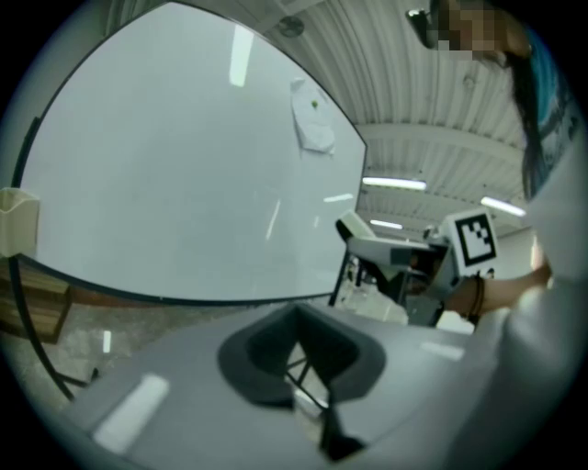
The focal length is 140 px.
In terms of distance to the camera, between the eraser at pixel column 354, row 228 and the spot at column 199, row 231 the larger belongs to the spot at column 199, row 231.
The straight-line distance between the whiteboard at pixel column 183, row 183 and the eraser at pixel column 354, row 228 is 0.338 m.
Out of the spot at column 218, row 301 and the spot at column 195, row 201, closest to the camera is the spot at column 195, row 201.
